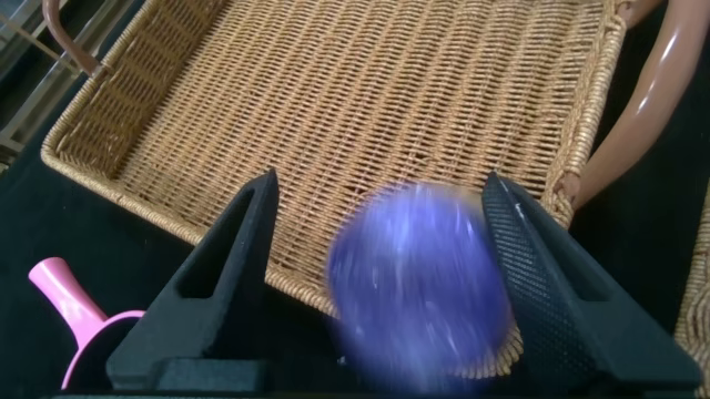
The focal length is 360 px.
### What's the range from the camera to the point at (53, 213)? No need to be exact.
~38 cm

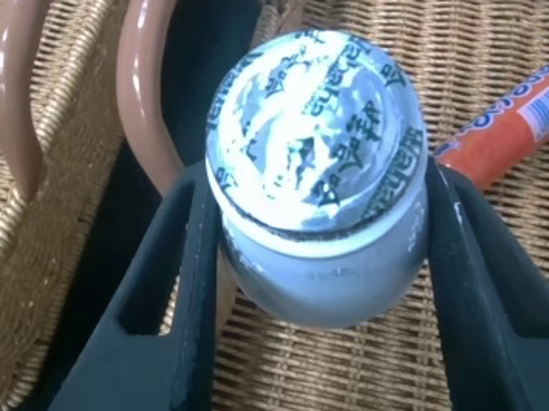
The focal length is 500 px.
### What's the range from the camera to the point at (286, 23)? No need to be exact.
~24 cm

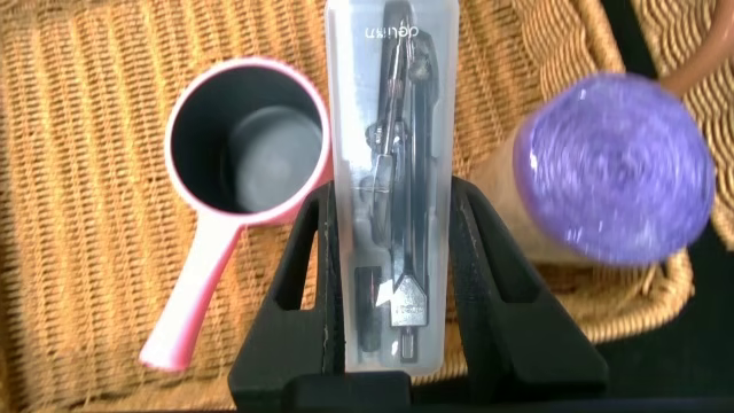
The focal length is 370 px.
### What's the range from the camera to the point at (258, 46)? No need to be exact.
~26 cm

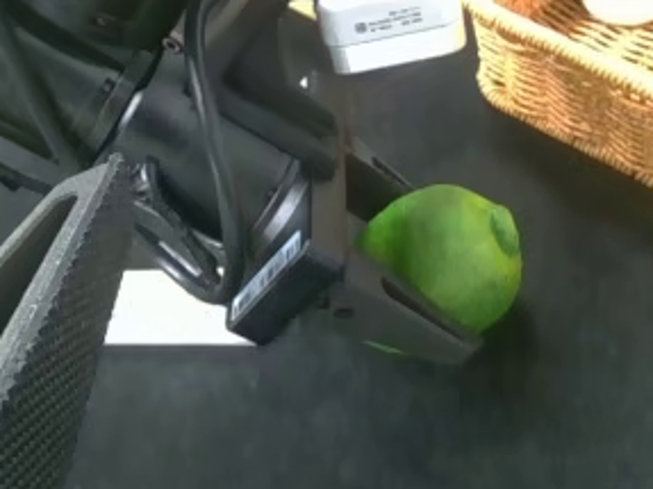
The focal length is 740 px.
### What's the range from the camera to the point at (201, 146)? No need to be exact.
~24 cm

